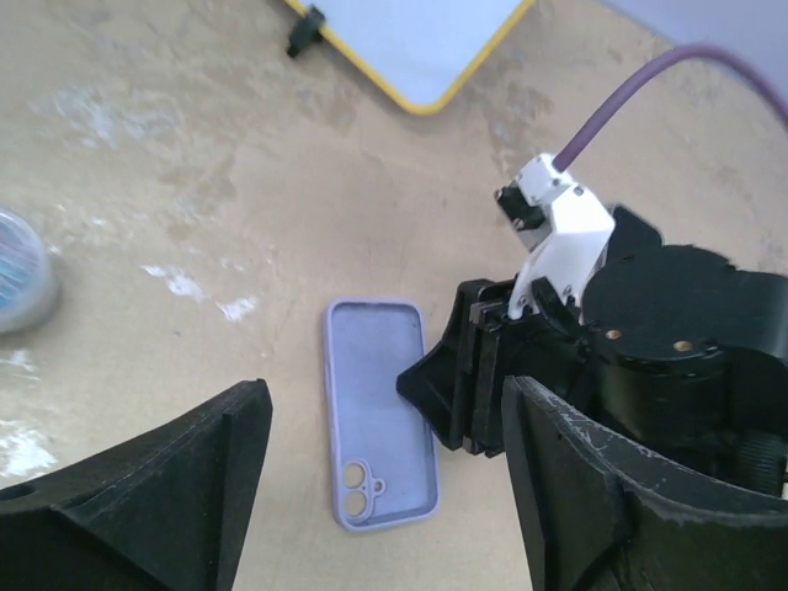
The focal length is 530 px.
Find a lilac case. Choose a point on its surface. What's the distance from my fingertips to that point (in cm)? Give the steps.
Where the fingertips would meet: at (387, 390), depth ≈ 14.8 cm
Lilac case: at (383, 443), depth ≈ 36.5 cm
Ahead = object depth - fingertip depth = 36.5 - 14.8 = 21.7 cm
Right of the fingertips ≈ -1.4 cm
Down from the fingertips ≈ 7.4 cm
Distance = sqrt(ahead^2 + right^2 + down^2) = sqrt(21.7^2 + (-1.4)^2 + 7.4^2) = 23.0 cm
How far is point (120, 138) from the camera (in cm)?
33.4
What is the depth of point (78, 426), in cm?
28.7
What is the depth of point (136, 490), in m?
0.078
